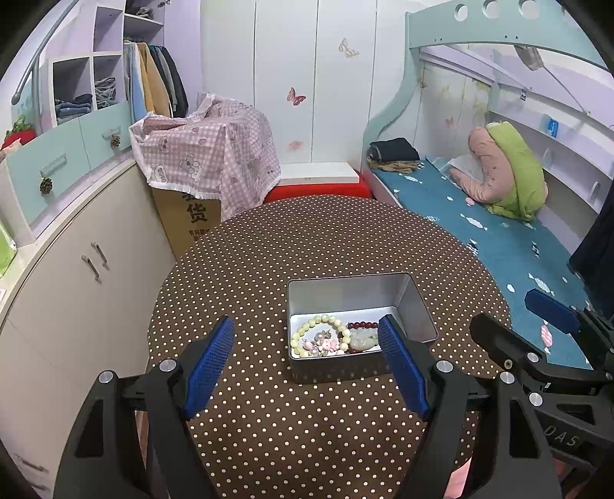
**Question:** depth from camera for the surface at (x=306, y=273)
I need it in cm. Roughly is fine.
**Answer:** Depth: 36 centimetres.

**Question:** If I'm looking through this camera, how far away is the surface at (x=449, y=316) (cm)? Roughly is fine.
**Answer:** It's about 29 centimetres away.

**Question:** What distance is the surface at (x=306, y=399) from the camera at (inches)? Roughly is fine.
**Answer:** Looks like 9 inches.

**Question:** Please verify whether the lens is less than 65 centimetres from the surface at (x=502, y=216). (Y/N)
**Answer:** N.

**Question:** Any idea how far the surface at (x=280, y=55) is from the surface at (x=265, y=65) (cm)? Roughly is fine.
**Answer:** ~12 centimetres

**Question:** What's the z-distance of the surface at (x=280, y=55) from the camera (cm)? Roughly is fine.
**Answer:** The depth is 112 centimetres.

